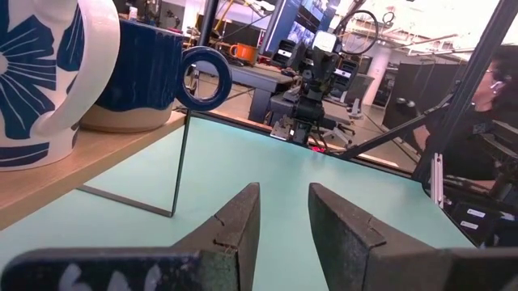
1. Tell me the sideways offset of the handle at (198,53) relative to the end effector.
7.1 cm to the left.
2. distance left right from fingers to the mug at (132,107)?
11.6 cm to the left.
3. For the gripper to line up with the handle at (198,53), what vertical move in the tool frame is needed?
5.5 cm up.
4. How much farther forward along the gripper's axis is the mug at (132,107) than the fingertips?
11.5 cm.
5. Based on the hand-eye camera, up or down to aim at the mug at (132,107)?
Up.
6. If the hand keeps moving straight where it points, how far until the fingertips are level with the handle at (198,53)?
17.2 cm.
